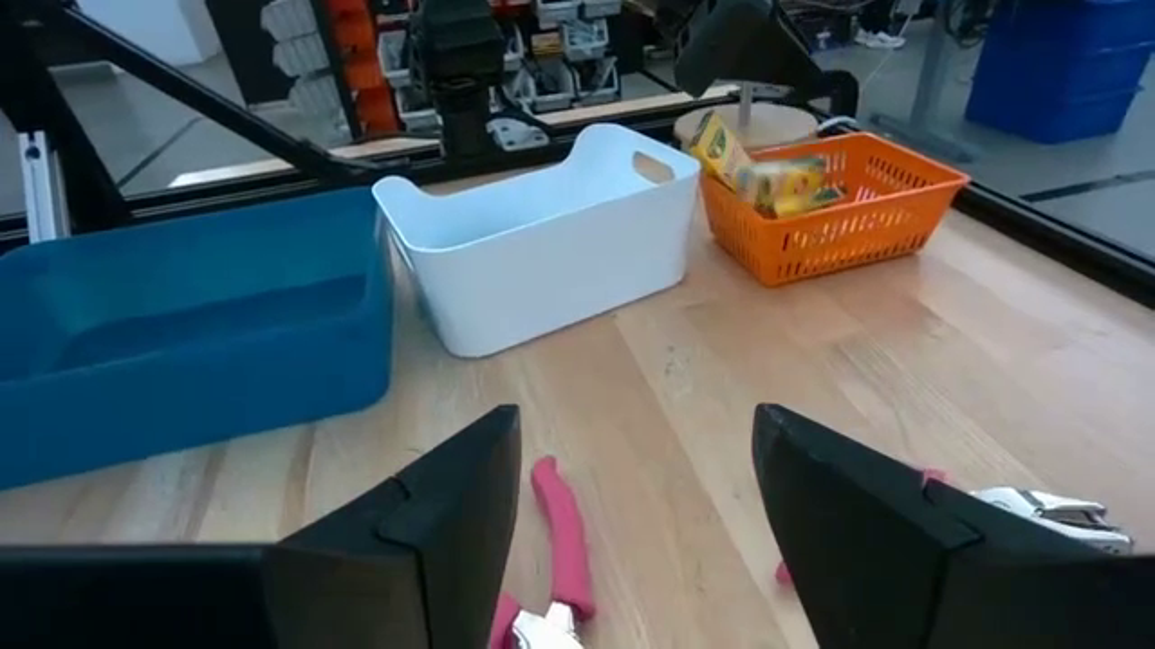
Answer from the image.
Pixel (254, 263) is 3 cm above the table.
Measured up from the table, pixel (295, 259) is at 3 cm.
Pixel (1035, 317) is 0 cm above the table.
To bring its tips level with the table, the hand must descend 14 cm.
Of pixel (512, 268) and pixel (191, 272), pixel (191, 272) is lower.
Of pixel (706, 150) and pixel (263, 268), pixel (263, 268) is lower.
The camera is 22 cm above the table.
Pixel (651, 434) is 0 cm above the table.
